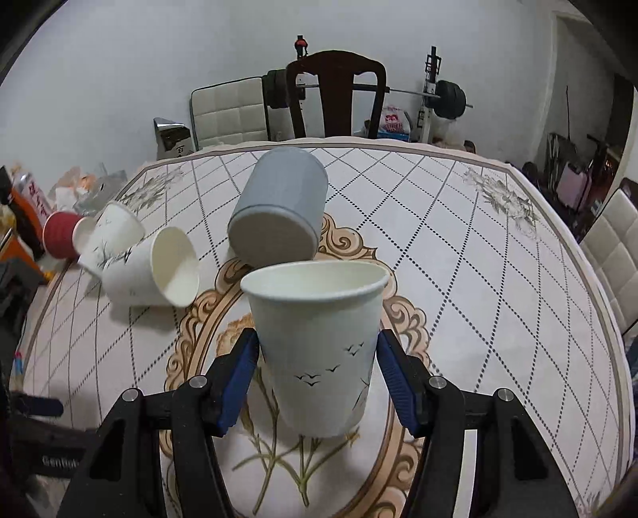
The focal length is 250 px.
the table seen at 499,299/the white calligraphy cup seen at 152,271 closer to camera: The white calligraphy cup.
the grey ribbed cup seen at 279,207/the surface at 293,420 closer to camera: The surface at 293,420.
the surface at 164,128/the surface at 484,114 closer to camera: The surface at 164,128.
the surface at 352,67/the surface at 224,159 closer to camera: The surface at 224,159.
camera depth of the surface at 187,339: 188 mm.
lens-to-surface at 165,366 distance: 171 mm.
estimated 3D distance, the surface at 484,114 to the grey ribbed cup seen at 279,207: 2610 mm.
